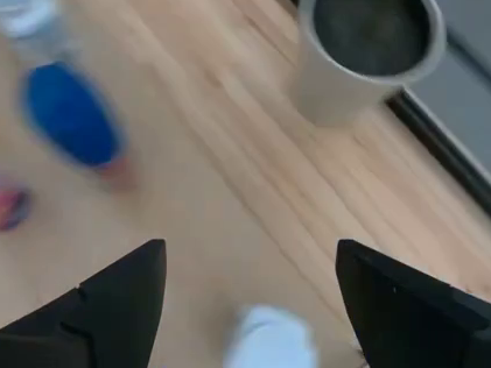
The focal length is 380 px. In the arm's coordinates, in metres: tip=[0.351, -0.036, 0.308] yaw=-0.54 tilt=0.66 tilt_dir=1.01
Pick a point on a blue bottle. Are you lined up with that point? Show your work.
Blue bottle: at (72, 114)
Spot straight below the gripper: (228, 284)
Error right in the picture ~ -0.088 m
Error up in the picture ~ 0.083 m
Picture right, in the arm's axes = (cos(yaw), sin(yaw)) = (cos(-0.54), sin(-0.54)) = (0.858, -0.514)
Picture up, in the arm's axes = (-sin(yaw), cos(yaw)) = (0.514, 0.858)
Move = error right * picture right + error up * picture up = -0.088 * (0.858, -0.514) + 0.083 * (0.514, 0.858) = (-0.033, 0.116) m
New position = tip + move = (0.351, -0.036) + (-0.033, 0.116) = (0.318, 0.080) m
Length of the move = sqrt((-0.033)**2 + 0.116**2) = 0.121 m
Lined up (within 0.02 m)? 0.121 >= 0.02, so no
